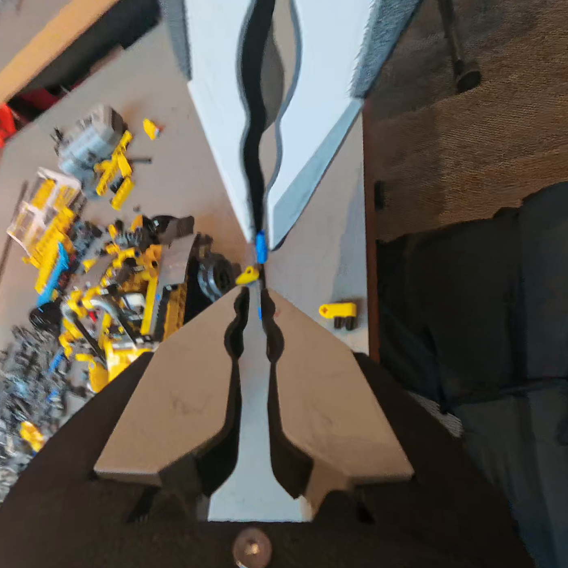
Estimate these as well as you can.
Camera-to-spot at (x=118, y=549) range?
Somewhere near 43mm.

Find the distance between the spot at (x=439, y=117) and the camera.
The spot at (x=439, y=117) sits about 1033mm away.

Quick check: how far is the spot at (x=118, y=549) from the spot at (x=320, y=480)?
~38mm

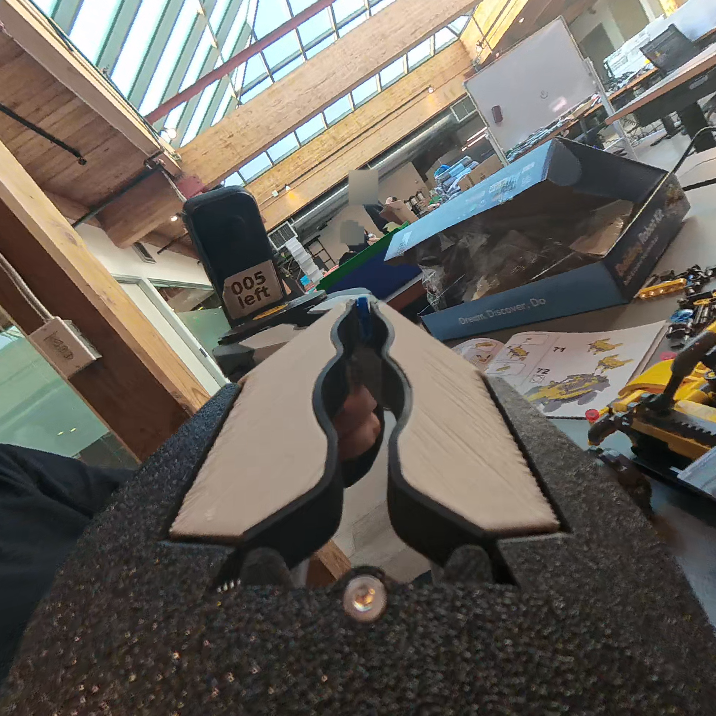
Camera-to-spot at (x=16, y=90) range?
Somewhere near 3057mm.

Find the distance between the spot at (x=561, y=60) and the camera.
The spot at (x=561, y=60) sits about 2831mm away.

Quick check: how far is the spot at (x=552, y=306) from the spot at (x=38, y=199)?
~1151mm

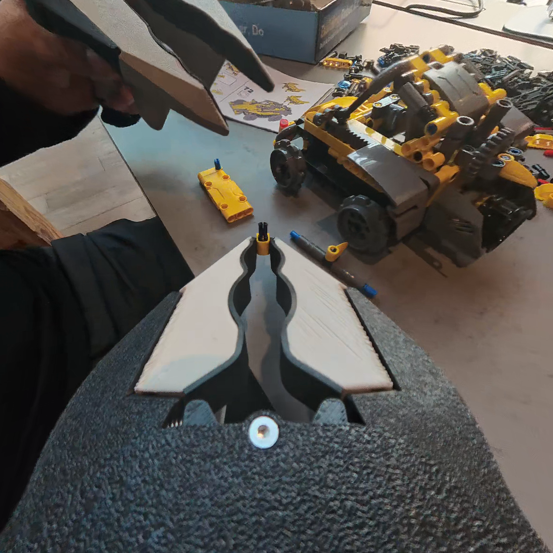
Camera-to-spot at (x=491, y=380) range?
Somewhere near 144mm.

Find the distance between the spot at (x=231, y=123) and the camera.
The spot at (x=231, y=123) sits about 282mm away.

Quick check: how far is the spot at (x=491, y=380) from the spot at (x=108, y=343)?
~282mm

